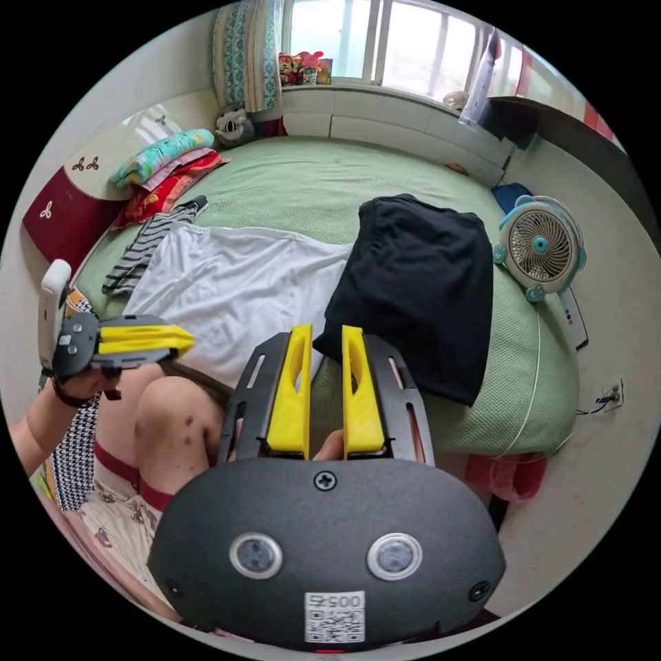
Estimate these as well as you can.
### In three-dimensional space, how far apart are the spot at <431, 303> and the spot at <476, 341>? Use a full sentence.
Going straight from the spot at <431, 303> to the spot at <476, 341> covers 9.6 cm.

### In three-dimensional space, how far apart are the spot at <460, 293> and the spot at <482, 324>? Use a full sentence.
Going straight from the spot at <460, 293> to the spot at <482, 324> covers 5.9 cm.

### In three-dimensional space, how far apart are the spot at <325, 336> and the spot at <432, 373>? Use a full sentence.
Going straight from the spot at <325, 336> to the spot at <432, 373> covers 14.1 cm.

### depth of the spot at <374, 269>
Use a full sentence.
Looking through the camera, the spot at <374, 269> is about 23.5 cm away.

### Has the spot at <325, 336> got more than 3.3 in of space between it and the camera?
yes

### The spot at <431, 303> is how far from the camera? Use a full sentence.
From the lens, the spot at <431, 303> is about 22.1 cm away.

